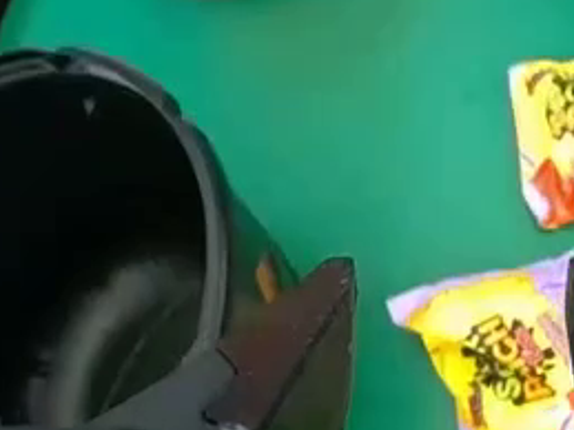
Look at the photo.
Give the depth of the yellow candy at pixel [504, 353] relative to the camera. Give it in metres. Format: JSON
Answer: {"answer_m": 0.262}
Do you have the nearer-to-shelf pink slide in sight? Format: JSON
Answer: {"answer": false}
